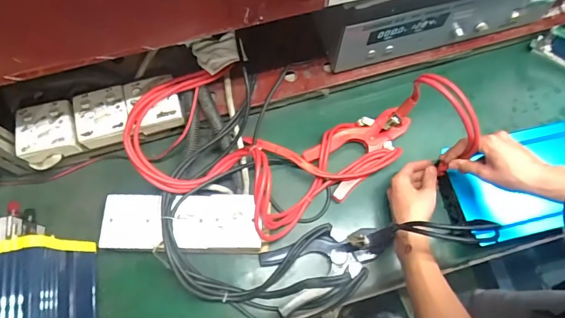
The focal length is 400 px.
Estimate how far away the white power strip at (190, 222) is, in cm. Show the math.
Edge pixels: (101, 221), (254, 223)
Actual span: about 25.2 cm
Span in pixels = sqrt((254 - 101)^2 + (223 - 221)^2) = 153 px
Distance from the camera = focal length * actual span / span in pixels = 400 * 25.2 / 153 = 65.9 cm
